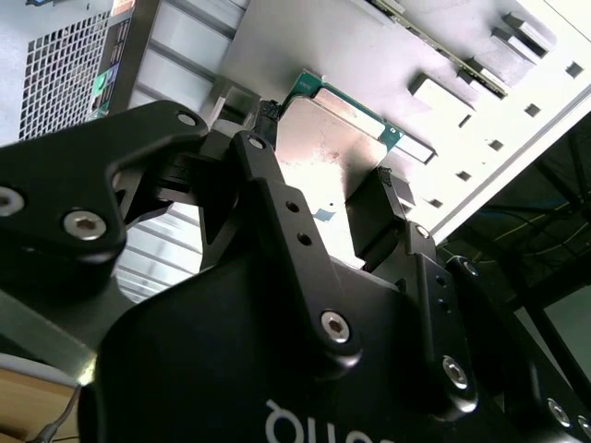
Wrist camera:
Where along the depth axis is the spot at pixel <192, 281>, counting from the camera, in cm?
From the lens, the spot at pixel <192, 281> is about 7.2 cm away.
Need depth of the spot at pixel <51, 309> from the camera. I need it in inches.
Relative to the camera, the spot at pixel <51, 309> sits at a depth of 2.4 in.
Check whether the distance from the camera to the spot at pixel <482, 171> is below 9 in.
nope
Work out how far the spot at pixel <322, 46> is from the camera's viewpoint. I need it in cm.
Relative to the camera, the spot at pixel <322, 46> sits at a depth of 28.6 cm.
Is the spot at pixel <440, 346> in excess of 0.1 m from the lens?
nope
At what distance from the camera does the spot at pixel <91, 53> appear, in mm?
Relative to the camera, the spot at pixel <91, 53> sits at a depth of 229 mm.
